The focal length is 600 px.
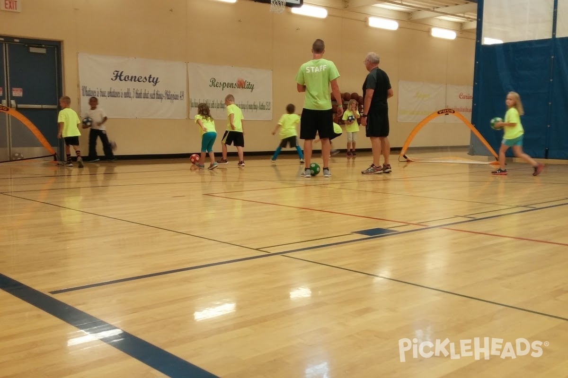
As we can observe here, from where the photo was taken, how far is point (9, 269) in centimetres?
307

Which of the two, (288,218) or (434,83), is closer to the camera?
(288,218)

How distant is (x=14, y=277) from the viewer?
2.90 metres

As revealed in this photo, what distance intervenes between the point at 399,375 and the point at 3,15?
38.9 feet

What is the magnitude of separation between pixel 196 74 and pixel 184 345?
41.9ft

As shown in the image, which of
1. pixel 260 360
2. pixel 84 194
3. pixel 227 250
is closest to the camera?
pixel 260 360

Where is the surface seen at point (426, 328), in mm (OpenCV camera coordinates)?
(527, 518, 2205)

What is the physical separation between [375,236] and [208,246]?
115 centimetres

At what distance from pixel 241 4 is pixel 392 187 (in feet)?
30.0

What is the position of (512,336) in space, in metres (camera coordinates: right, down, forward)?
(0.81, 0.52, 2.12)

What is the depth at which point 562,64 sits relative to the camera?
1219cm

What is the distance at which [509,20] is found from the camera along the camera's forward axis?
12.9 meters

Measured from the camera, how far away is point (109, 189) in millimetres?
6941

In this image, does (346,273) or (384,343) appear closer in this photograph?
(384,343)

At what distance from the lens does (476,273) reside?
3.03m

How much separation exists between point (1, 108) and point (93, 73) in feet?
7.44

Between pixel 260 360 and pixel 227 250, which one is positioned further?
pixel 227 250

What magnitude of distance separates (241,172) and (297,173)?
94 cm

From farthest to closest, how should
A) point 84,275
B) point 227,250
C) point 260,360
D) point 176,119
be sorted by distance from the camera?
point 176,119 → point 227,250 → point 84,275 → point 260,360

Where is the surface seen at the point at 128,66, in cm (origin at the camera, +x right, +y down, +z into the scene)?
(-344, -271, 1320)

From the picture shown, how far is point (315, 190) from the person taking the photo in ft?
22.7

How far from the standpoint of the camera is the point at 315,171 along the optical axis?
8586mm

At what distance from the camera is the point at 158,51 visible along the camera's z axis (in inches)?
535
